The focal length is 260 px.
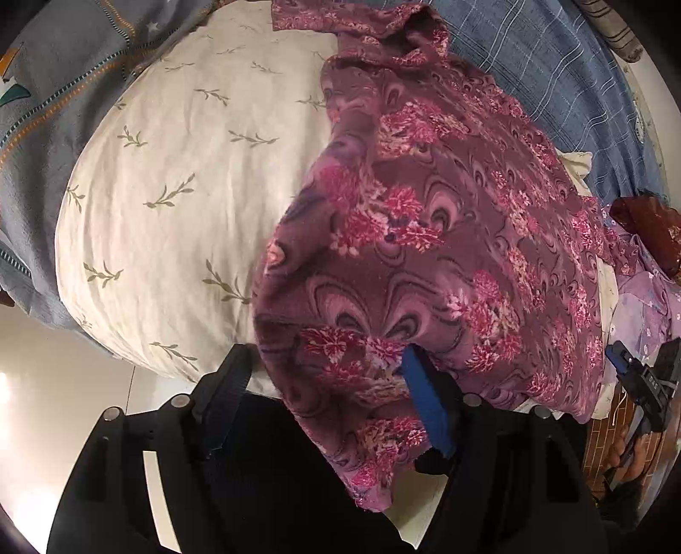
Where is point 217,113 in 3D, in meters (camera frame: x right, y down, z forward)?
(-0.063, -0.095, 0.119)

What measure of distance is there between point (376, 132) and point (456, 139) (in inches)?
3.51

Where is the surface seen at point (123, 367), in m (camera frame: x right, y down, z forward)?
(-0.455, 0.194, 0.427)

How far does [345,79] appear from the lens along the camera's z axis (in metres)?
0.144

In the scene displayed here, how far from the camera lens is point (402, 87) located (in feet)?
0.523

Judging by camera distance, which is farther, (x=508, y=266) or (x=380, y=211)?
(x=508, y=266)

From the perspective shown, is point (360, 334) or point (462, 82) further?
point (462, 82)

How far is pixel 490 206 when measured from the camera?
16.8cm

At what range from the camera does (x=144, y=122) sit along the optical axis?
0.104m

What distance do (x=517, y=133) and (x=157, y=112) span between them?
16.83 inches

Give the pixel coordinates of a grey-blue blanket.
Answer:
(55, 107)

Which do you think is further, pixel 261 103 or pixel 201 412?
pixel 261 103

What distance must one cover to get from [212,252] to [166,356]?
5.9 cm

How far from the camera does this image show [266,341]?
0.324 feet

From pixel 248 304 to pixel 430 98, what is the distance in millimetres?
226

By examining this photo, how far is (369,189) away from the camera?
117 mm

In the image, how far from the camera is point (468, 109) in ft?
0.734

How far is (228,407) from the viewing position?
3.28 inches
